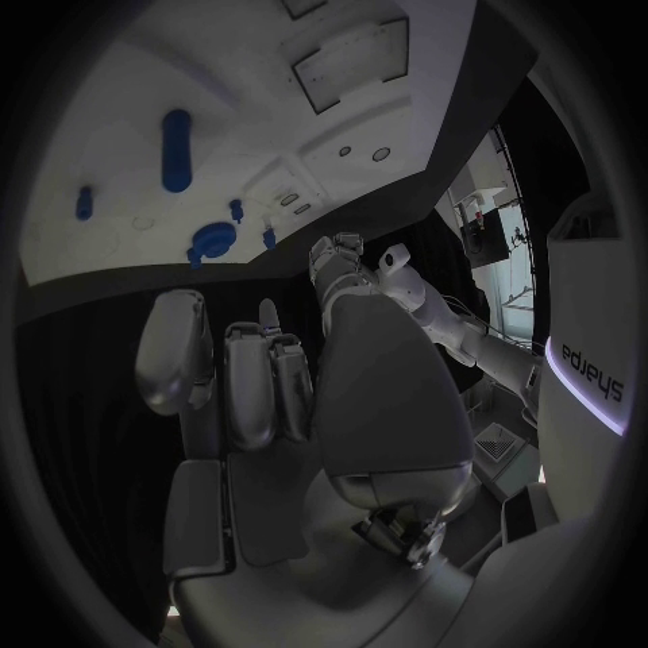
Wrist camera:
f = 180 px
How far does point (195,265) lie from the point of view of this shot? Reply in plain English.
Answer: Point (195,265) sits 22.9 centimeters from the camera.
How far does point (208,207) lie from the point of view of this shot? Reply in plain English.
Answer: Point (208,207) sits 15.9 centimeters from the camera.
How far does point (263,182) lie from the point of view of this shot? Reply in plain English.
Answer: Point (263,182) sits 16.3 centimeters from the camera.
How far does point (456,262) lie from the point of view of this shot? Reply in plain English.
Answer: Point (456,262) sits 115.9 centimeters from the camera.
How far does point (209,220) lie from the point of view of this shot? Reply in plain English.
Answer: Point (209,220) sits 18.3 centimeters from the camera.
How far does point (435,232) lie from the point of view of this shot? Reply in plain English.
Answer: Point (435,232) sits 113.9 centimeters from the camera.
